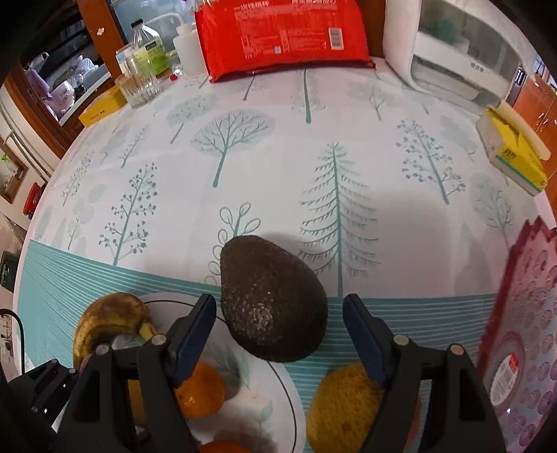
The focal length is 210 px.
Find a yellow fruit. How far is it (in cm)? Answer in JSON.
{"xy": [341, 408], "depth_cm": 7.2}
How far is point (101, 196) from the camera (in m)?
0.209
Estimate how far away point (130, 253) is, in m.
0.168
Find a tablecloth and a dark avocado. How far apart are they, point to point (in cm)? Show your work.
Tablecloth: pixel (313, 167), depth ≈ 18.3 cm
Dark avocado: pixel (273, 300), depth ≈ 9.3 cm
Difference in the image plane ≈ 9.8 cm
Depth difference = 18.3 − 9.3 = 9.0 cm
Straight-line distance = √(difference in the image plane² + depth difference²) = √(9.8² + 9.0²) = 13.3 cm
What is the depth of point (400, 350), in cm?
6.2
